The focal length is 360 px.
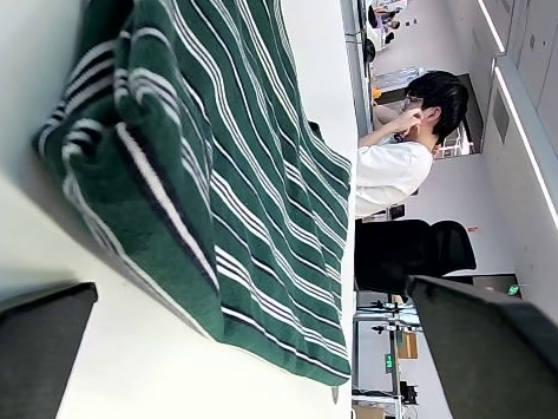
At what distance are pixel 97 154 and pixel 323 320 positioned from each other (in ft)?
0.797

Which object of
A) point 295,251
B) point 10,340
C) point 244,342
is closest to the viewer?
point 10,340

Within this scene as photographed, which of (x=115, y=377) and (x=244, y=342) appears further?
(x=244, y=342)

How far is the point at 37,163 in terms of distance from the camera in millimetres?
92

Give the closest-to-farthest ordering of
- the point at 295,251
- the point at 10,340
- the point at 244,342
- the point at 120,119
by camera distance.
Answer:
1. the point at 10,340
2. the point at 120,119
3. the point at 244,342
4. the point at 295,251

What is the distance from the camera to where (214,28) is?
0.166 meters

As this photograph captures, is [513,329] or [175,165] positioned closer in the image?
[513,329]

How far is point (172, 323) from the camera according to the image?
13.9 cm

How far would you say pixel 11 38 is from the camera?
0.090 meters

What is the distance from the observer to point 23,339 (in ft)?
0.195

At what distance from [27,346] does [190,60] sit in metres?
0.121

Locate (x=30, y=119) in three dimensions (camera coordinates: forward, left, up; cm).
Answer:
(9.2, 6.4, 2.3)

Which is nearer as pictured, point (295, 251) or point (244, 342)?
point (244, 342)

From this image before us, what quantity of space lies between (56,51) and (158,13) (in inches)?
1.19

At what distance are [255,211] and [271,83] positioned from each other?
97 millimetres

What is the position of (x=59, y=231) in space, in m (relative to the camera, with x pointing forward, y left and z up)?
(0.095, 0.060, -0.006)

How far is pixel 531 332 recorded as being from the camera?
0.061 m

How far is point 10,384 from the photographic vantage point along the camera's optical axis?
0.186 feet

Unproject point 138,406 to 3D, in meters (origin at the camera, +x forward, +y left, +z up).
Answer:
(0.117, 0.049, -0.069)

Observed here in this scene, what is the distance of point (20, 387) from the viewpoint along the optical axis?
0.196ft

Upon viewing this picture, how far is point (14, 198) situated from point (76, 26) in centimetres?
5.6

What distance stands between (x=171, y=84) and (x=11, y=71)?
38mm

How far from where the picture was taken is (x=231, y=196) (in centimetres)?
17.0
